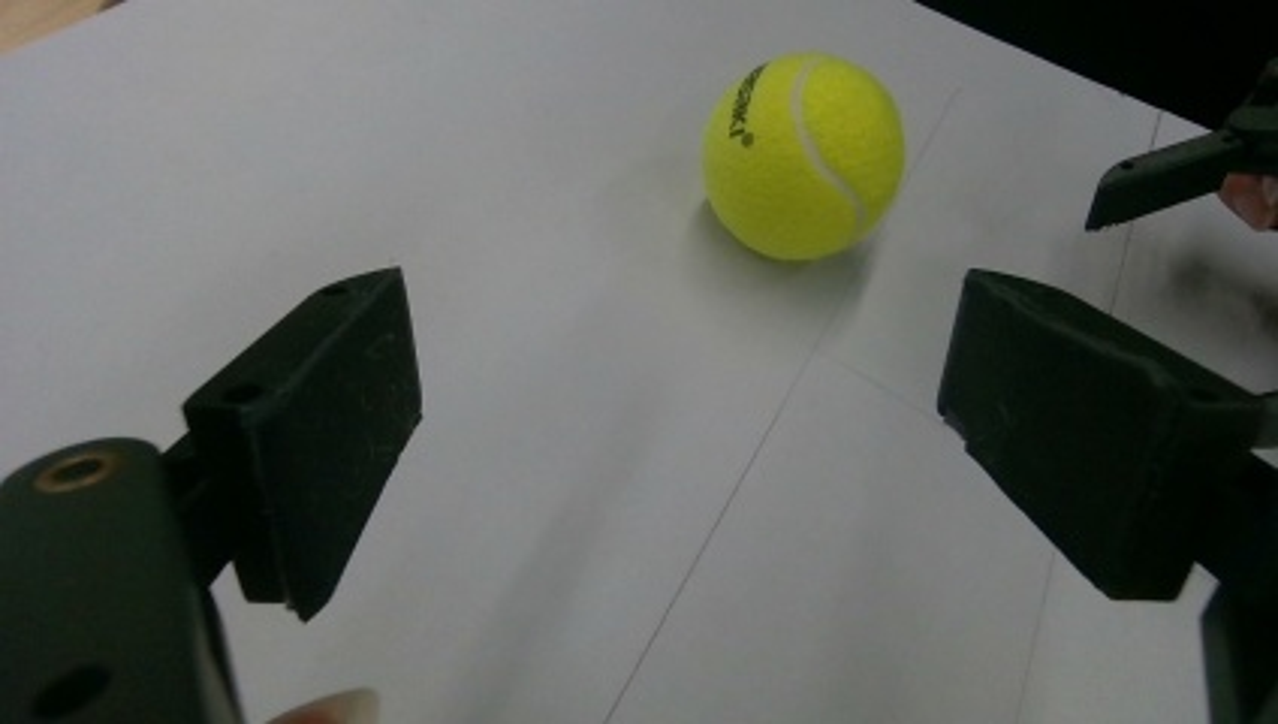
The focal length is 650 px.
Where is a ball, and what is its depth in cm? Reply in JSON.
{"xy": [806, 155], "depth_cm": 19.1}
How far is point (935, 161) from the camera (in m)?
0.290
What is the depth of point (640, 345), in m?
0.213
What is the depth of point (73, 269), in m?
0.196
